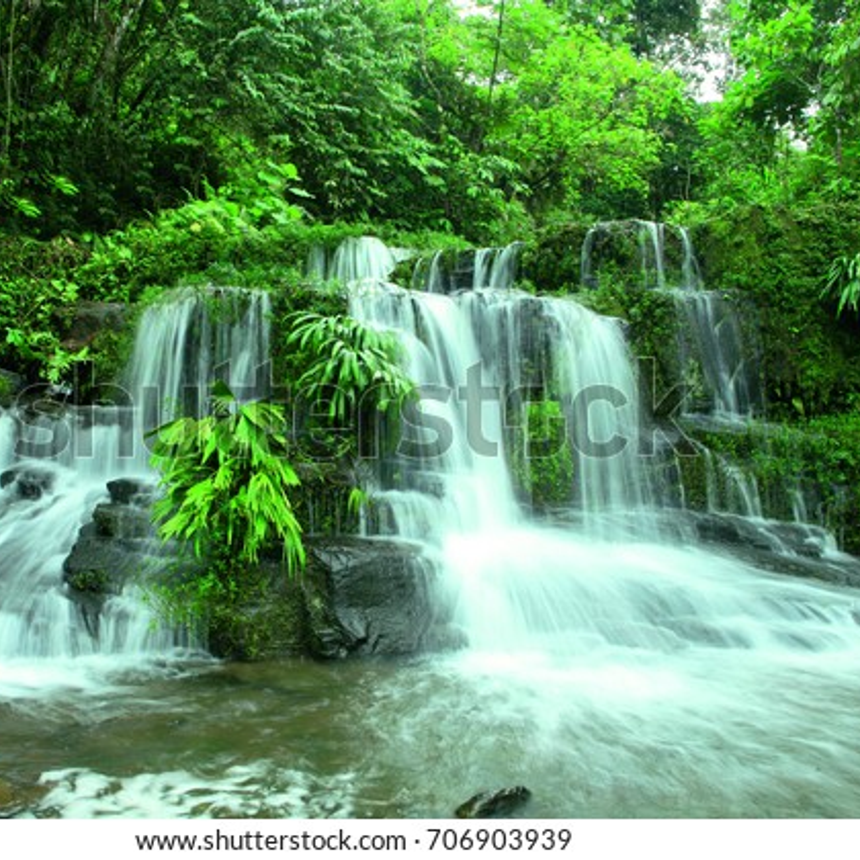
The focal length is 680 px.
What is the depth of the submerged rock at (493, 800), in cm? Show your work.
Edge pixels: (454, 812), (531, 797)
True size ~ 32.2 cm
Size in pixels = sqrt((531 - 454)**2 + (812 - 797)**2) = 78 px
Distance from the camera = focal length * true size / size in pixels = 680 * 32.2 / 78 = 280.7 cm
